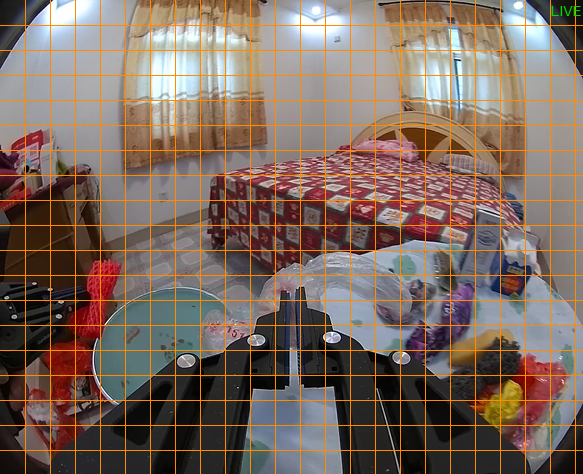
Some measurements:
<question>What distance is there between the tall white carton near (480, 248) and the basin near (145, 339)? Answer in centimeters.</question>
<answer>The distance separating the tall white carton near (480, 248) and the basin near (145, 339) is roughly 59.4 centimeters.</answer>
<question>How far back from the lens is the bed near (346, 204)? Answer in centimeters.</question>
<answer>Measured from the camera, the bed near (346, 204) is 70.9 centimeters away.</answer>
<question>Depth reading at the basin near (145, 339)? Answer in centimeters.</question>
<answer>Relative to the camera, the basin near (145, 339) sits at a depth of 31.4 centimeters.</answer>
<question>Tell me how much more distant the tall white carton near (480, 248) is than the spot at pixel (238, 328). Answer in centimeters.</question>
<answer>How much farther the tall white carton near (480, 248) is than the spot at pixel (238, 328) from the camera: 14.0 centimeters.</answer>
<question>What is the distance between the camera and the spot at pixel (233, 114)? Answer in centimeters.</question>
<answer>The spot at pixel (233, 114) is at a depth of 201.7 centimeters.</answer>
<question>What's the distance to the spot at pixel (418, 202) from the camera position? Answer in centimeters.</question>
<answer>The z-distance from the camera to the spot at pixel (418, 202) is 65.0 centimeters.</answer>
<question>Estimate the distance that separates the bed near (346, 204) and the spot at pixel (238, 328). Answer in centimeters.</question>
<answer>In the real scene, the bed near (346, 204) and the spot at pixel (238, 328) are separated by 64.4 centimeters, point to point.</answer>
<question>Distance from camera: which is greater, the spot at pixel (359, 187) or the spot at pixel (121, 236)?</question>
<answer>Ranking the spot at pixel (359, 187) and the spot at pixel (121, 236) by depth, the farther comes out as the spot at pixel (121, 236).</answer>
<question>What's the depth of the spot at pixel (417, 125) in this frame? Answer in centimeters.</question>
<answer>The scene depth at the spot at pixel (417, 125) is 195.8 centimeters.</answer>
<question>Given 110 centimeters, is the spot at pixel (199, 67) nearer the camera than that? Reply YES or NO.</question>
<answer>NO.</answer>
